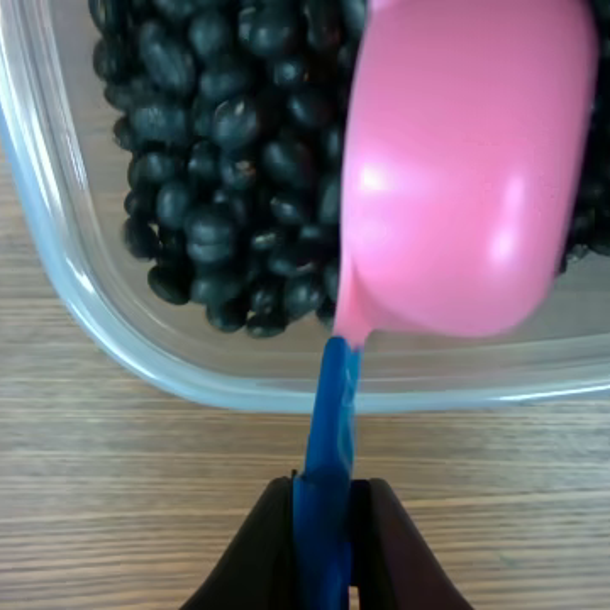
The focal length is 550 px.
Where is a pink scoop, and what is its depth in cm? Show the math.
Location: (478, 66)
Edges: (345, 167), (577, 178)
Span in pixels = sqrt((577 - 345)^2 + (178 - 167)^2) = 232 px
Actual span: about 4.6 cm
Distance from the camera = focal length * actual span / span in pixels = 550 * 4.6 / 232 = 10.9 cm
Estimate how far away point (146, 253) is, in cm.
11.5
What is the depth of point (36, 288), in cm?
18.3
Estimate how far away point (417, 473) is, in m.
0.219
